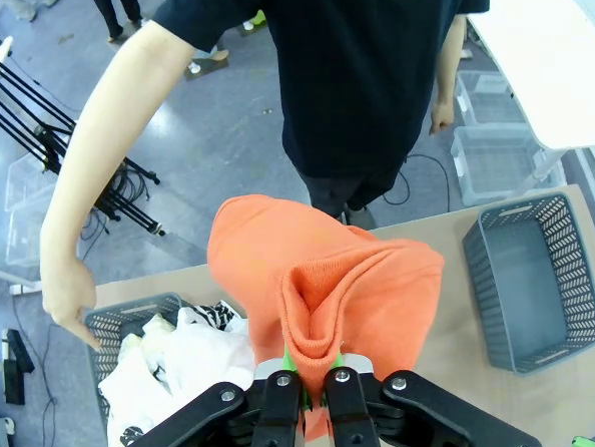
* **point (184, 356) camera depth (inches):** 21.1
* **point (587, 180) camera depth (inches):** 62.3
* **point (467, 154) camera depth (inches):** 64.8
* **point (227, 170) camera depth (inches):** 71.0
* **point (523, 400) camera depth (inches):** 22.5
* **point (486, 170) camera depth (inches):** 63.8
